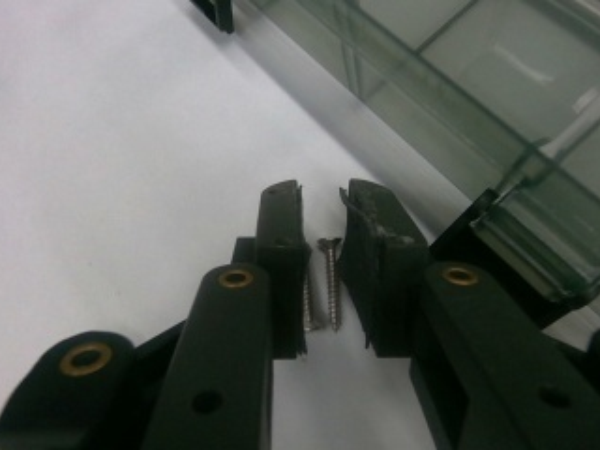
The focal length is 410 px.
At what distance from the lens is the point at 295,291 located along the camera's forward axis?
0.253 ft

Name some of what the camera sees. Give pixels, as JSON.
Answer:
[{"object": "clear compartment box", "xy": [505, 113]}]

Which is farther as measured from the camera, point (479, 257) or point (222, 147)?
point (222, 147)

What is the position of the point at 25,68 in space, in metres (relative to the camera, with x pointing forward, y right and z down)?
(0.151, -0.103, -0.059)

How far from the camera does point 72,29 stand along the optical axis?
15.0cm

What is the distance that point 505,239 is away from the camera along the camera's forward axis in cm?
7.8

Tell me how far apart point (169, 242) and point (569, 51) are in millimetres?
123

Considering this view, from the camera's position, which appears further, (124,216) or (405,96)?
(124,216)

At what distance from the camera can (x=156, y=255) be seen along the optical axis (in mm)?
120

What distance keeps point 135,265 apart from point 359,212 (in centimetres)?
7.2

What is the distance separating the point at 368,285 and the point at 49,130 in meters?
0.127

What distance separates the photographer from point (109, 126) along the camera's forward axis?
0.135 metres

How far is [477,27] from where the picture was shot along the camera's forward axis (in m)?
0.117

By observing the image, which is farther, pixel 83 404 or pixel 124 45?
pixel 124 45

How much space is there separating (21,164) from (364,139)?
0.388ft

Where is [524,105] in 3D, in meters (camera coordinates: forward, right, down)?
(0.109, 0.060, -0.032)

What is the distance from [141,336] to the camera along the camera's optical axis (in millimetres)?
114

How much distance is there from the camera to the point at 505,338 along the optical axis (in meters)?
0.058
